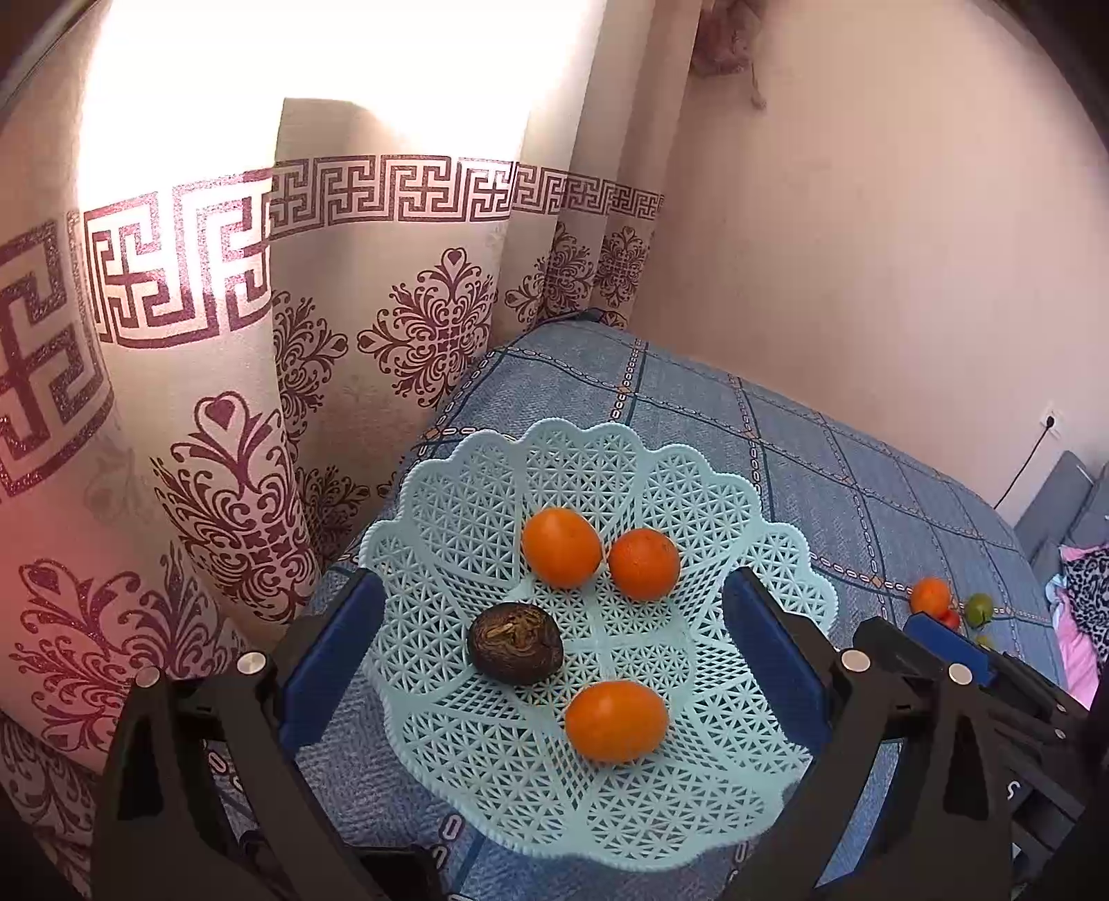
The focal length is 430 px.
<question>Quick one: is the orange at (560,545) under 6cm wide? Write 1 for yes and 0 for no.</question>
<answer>1</answer>
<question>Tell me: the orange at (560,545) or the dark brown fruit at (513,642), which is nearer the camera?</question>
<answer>dark brown fruit</answer>
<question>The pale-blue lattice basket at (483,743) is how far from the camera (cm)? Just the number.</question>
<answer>13</answer>
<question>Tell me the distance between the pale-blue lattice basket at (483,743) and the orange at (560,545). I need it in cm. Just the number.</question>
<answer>10</answer>
